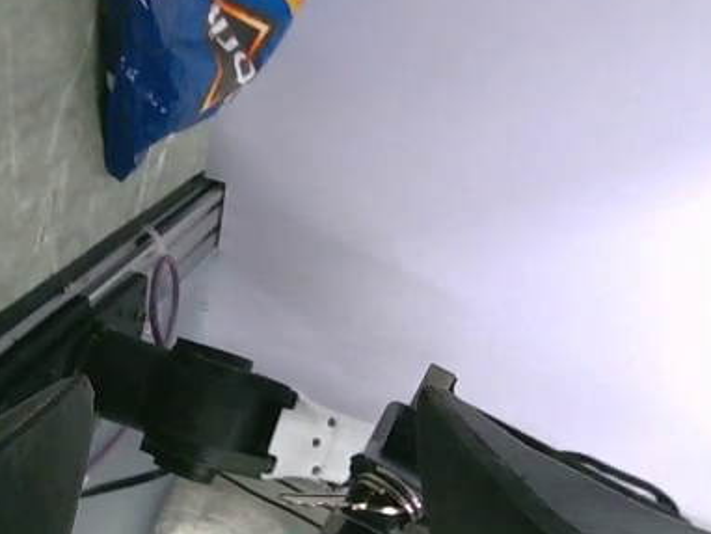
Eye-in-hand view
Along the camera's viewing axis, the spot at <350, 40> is 66.6 centimeters out.
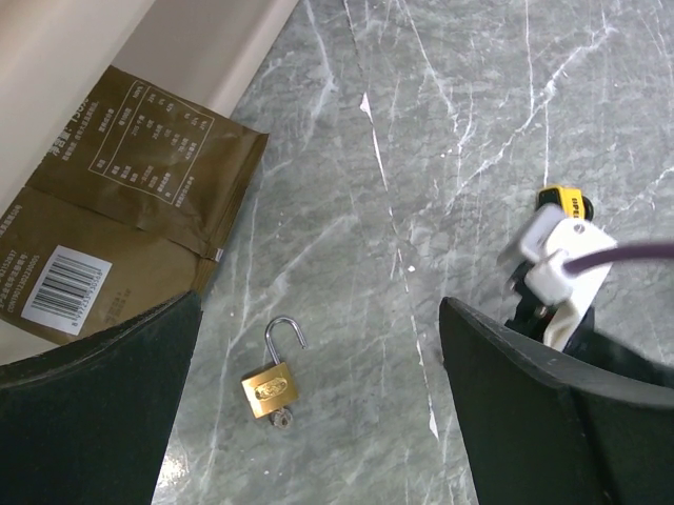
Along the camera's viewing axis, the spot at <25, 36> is 10.7 centimeters out.
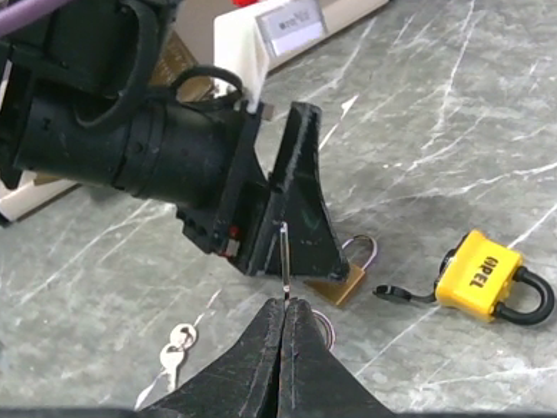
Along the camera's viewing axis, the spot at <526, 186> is 38.4 centimeters out.
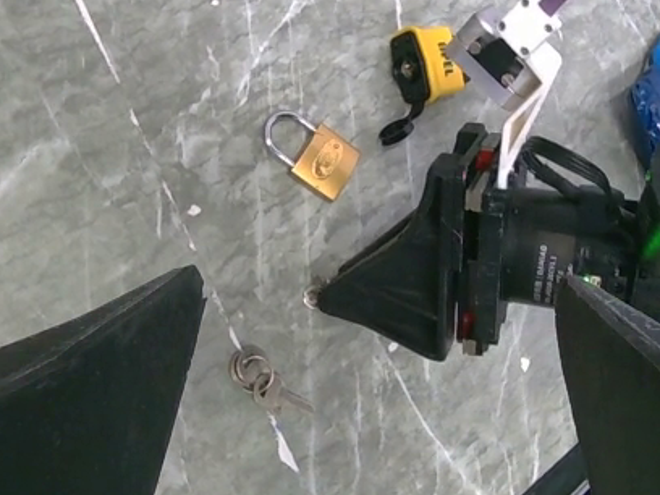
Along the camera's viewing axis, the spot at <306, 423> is 36.0 centimeters out.
